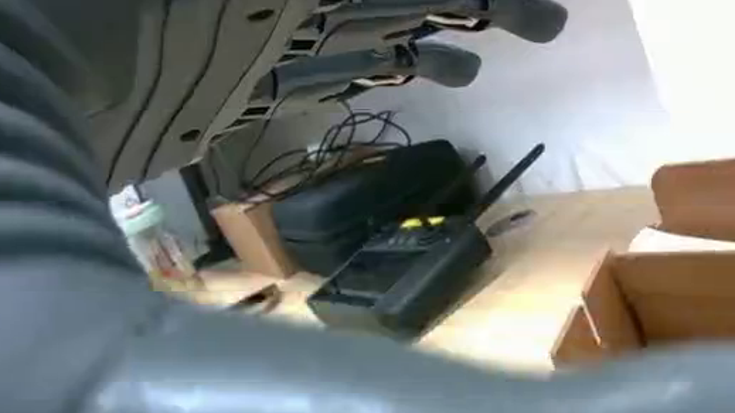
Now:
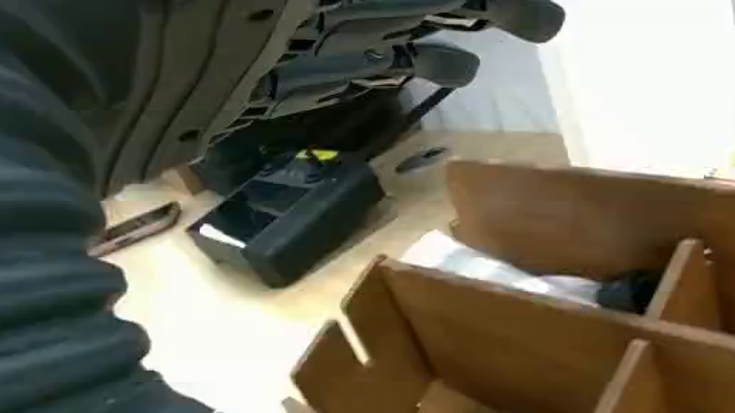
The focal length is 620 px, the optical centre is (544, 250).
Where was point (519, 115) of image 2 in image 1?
[599, 175]
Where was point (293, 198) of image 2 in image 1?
[410, 260]
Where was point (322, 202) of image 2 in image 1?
[443, 257]
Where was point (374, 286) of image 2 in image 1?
[606, 277]
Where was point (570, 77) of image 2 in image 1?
[690, 115]
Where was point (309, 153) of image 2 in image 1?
[420, 220]
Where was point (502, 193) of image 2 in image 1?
[715, 185]
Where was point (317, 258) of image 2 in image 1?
[438, 312]
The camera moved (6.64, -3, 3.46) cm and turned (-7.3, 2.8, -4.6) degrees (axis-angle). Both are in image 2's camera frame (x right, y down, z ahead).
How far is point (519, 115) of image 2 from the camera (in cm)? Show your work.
Match in image 1: (599, 175)
Lens distortion: small
With the camera's turn undone = (599, 175) rotated by (7.3, -2.8, 4.6) degrees = (579, 97)
Parallax in x = 579 - 519 = 60 px
Pixels from centre = 579 - 544 = 35 px
Depth = (focal length · move right - pixels from centre · move ahead) / parallax = (620 · 6.64 - 35 · 3.46) / 60 = (4116.8 - 121.1) / 60 = 3995.7 / 60 = 66.6 cm
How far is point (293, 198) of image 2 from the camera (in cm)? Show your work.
Match in image 1: (410, 260)
Lens distortion: small
With the camera's turn undone = (410, 260) rotated by (7.3, -2.8, 4.6) degrees = (380, 168)
Parallax in x = 380 - 293 = 87 px
Pixels from centre = 380 - 544 = -164 px
Depth = (focal length · move right - pixels from centre · move ahead) / parallax = (620 · 6.64 - (-164) · 3.46) / 87 = (4116.8 - (-567.44)) / 87 = 4684.24 / 87 = 53.8 cm
